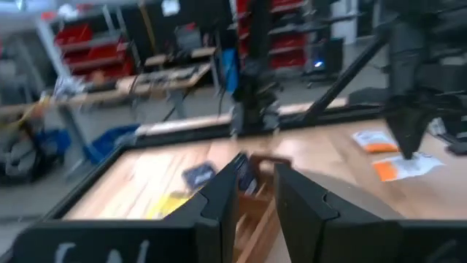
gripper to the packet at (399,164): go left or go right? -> right
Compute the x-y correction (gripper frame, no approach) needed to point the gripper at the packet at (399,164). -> 26.8 cm right / 13.0 cm down
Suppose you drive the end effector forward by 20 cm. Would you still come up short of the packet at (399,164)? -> yes
